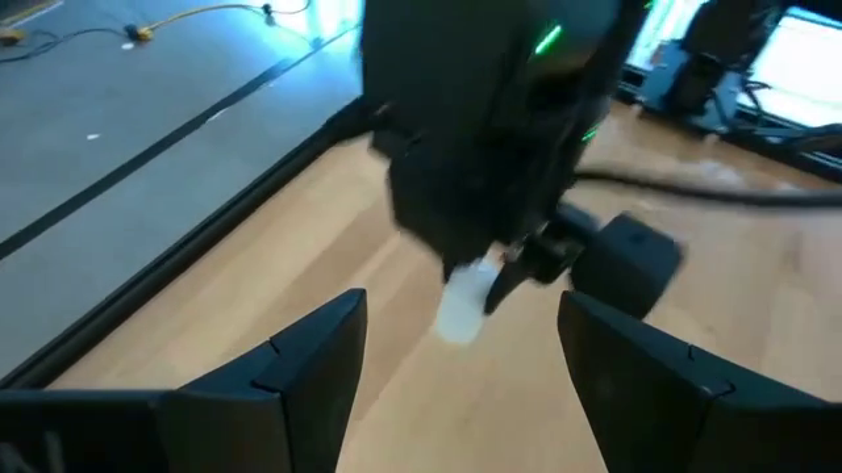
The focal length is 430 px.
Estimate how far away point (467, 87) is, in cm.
13.0
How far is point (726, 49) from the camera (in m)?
0.503
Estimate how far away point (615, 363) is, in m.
0.080
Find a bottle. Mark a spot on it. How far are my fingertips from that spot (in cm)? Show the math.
Where the fingertips would meet: pixel (464, 314), depth ≈ 11.0 cm
Bottle: pixel (461, 313), depth ≈ 29.9 cm
Forward = object depth - fingertip depth = 29.9 - 11.0 = 18.9 cm
Right of the fingertips ≈ 1.5 cm
Down from the fingertips ≈ 3.2 cm
Total distance = sqrt(forward^2 + right^2 + down^2) = sqrt(18.9^2 + 1.5^2 + 3.2^2) = 19.2 cm
